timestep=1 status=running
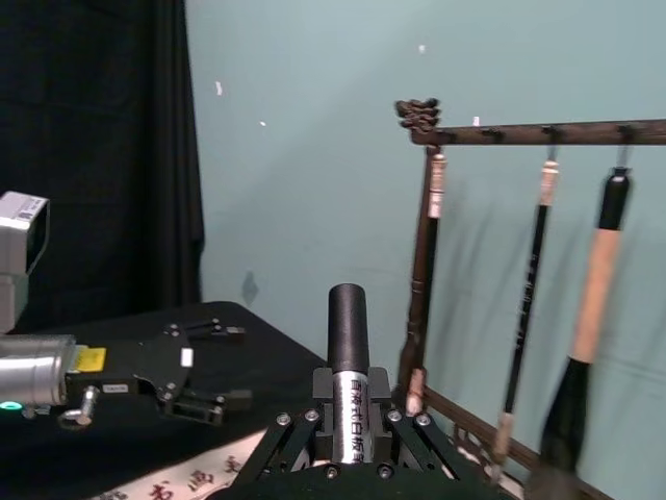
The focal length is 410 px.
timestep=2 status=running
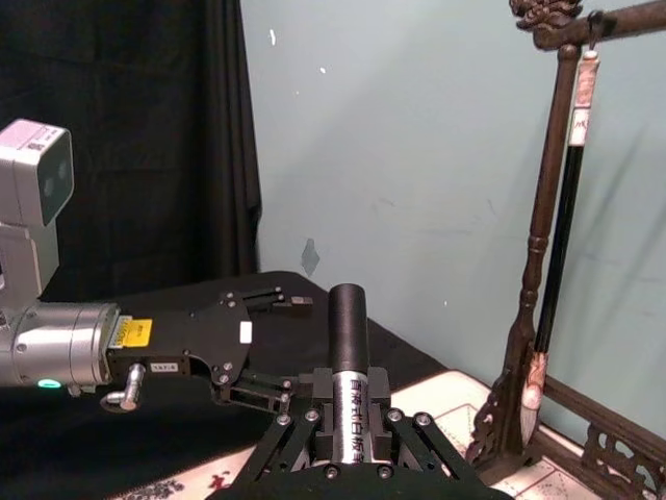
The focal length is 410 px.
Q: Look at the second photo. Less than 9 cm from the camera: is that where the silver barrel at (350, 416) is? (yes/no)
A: no
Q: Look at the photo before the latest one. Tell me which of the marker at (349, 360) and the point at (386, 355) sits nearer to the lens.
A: The marker at (349, 360) sits closer.
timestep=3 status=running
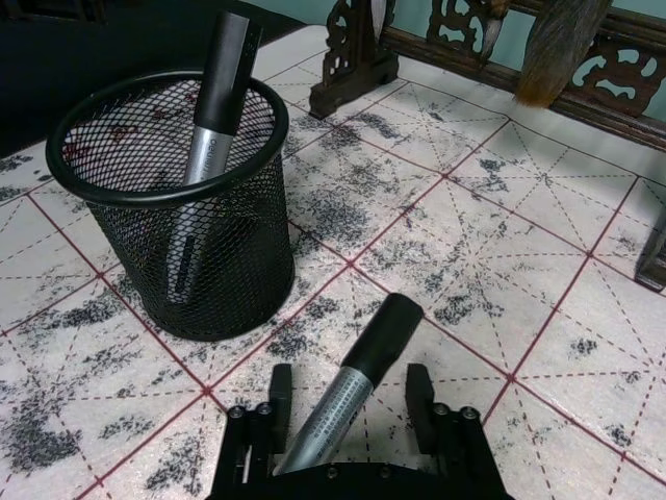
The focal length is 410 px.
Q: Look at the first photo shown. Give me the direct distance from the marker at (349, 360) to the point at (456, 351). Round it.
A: Best guess: 35 cm.
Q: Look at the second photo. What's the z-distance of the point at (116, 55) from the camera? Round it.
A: That's 73 cm.
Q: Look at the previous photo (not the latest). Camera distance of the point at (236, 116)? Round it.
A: The camera is 84 cm from the point at (236, 116).
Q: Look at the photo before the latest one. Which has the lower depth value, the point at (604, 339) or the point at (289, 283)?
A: The point at (604, 339) is closest.
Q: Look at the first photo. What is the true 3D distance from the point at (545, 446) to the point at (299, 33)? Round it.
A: ~62 cm
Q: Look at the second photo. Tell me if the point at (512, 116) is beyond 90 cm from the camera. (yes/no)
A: no
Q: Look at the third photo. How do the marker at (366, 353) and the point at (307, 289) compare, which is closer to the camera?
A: Closer: the marker at (366, 353)
